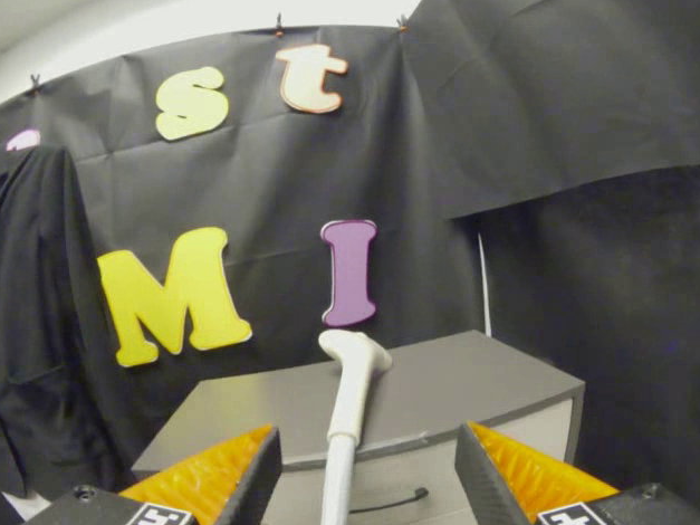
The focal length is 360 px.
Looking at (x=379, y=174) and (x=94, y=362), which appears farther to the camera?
(x=379, y=174)

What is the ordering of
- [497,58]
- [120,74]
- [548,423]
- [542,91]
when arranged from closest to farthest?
[548,423], [542,91], [497,58], [120,74]

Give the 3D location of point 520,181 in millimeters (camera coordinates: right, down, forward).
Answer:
(300, -172, 577)

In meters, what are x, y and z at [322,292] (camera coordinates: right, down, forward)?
(-0.071, 0.085, 0.908)

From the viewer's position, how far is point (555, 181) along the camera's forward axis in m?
0.495

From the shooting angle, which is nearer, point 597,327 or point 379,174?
point 597,327

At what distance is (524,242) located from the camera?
2.337 ft

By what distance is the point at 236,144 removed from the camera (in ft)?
2.787

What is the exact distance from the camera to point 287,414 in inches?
16.67

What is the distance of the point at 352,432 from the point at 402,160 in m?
0.799

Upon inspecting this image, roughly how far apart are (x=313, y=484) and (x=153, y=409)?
2.211 ft

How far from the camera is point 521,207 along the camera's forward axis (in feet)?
2.274

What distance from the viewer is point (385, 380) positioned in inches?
19.52

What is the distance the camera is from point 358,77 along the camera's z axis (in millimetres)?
907

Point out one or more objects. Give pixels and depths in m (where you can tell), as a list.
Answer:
- grey cabinet (432, 398): 0.407 m
- dark jacket (8, 331)

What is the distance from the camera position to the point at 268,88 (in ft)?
2.815

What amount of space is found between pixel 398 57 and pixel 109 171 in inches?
34.64

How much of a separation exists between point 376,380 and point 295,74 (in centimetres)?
90.1
